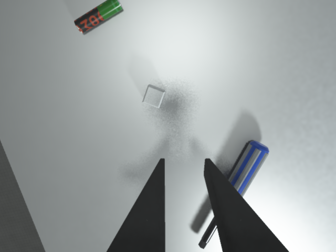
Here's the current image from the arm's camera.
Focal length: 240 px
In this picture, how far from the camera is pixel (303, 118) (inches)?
Its depth is about 10.7 in.
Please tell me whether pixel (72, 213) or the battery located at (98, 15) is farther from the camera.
It would be pixel (72, 213).
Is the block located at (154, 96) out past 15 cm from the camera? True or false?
true
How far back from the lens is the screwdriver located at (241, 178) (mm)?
It's roughly 265 mm from the lens.
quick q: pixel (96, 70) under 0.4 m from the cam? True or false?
true
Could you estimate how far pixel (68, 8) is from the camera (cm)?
It's about 25.0 cm away.
